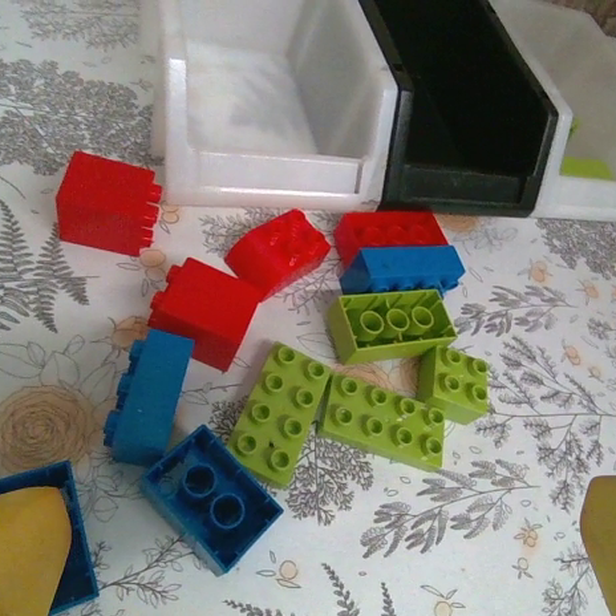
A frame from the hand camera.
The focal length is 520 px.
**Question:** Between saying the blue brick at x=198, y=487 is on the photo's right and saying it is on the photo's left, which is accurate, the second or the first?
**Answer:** the second

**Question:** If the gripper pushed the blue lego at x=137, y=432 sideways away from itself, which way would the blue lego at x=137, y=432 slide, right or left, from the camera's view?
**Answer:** left

